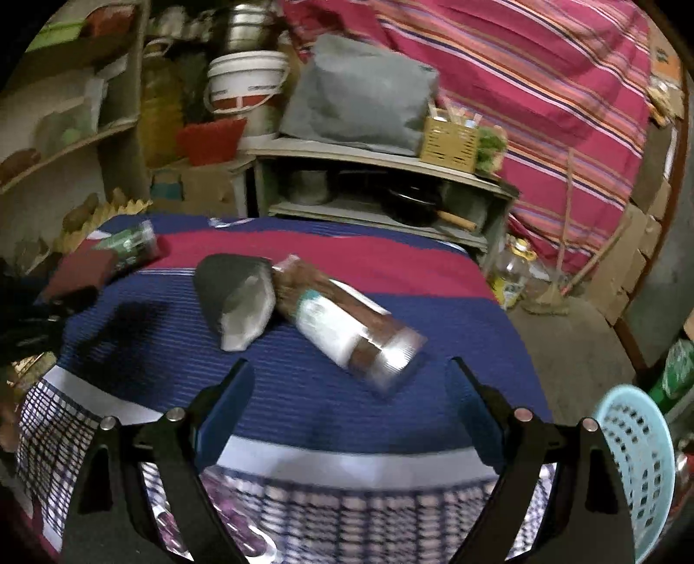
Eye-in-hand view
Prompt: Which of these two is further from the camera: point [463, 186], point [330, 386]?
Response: point [463, 186]

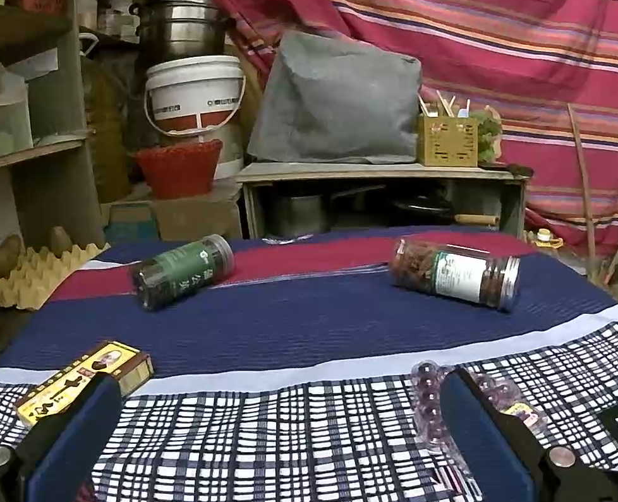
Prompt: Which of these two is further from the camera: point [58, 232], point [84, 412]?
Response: point [58, 232]

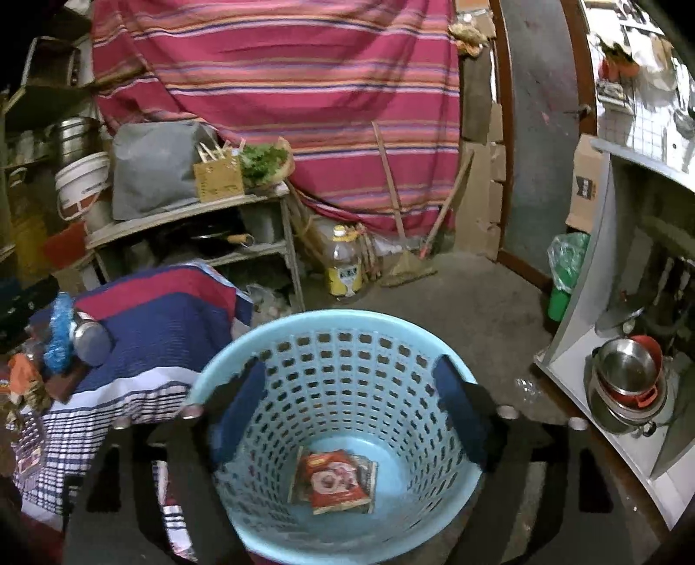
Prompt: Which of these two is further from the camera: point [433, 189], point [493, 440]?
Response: point [433, 189]

